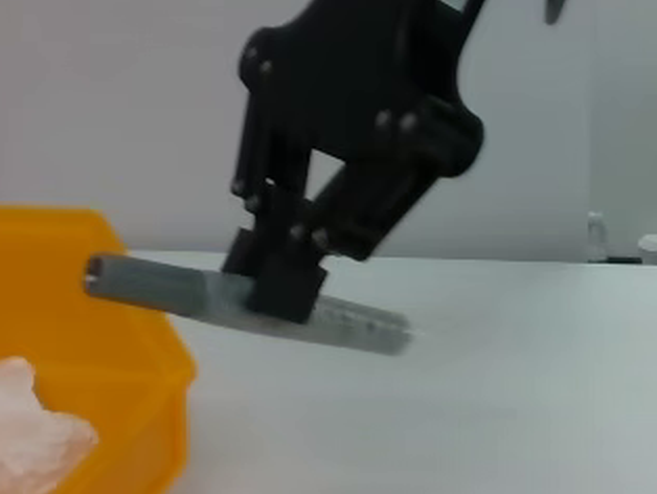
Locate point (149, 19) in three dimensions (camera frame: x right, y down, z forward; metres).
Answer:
(-0.111, -0.141, 0.791)

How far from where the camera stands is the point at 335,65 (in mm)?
364

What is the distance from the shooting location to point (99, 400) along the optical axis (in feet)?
1.573

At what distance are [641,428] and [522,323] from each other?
13.0 cm

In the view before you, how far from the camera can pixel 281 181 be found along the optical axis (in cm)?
38.5

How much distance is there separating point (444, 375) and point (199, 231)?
26.3 centimetres

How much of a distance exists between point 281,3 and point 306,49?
0.414m

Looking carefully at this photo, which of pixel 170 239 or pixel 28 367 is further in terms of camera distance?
pixel 170 239

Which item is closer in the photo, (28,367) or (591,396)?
(28,367)

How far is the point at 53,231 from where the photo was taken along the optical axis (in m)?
0.473

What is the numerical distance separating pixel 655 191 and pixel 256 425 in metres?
2.092

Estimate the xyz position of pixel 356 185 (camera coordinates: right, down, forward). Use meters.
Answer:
(0.008, -0.018, 0.370)

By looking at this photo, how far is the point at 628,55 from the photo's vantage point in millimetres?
2467

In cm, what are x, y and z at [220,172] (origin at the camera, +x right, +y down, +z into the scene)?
(-6.9, -4.8, 81.2)

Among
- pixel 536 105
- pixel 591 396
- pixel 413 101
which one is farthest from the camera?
pixel 536 105

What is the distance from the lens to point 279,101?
0.375 meters

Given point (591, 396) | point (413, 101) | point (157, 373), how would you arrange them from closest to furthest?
point (413, 101) → point (157, 373) → point (591, 396)

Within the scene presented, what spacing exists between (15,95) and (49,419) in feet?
1.339

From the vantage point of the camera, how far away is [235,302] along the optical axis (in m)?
0.381

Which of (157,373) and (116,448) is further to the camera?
(157,373)

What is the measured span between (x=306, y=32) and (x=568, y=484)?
236 mm

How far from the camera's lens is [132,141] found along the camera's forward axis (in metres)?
0.817

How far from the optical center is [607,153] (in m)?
2.540
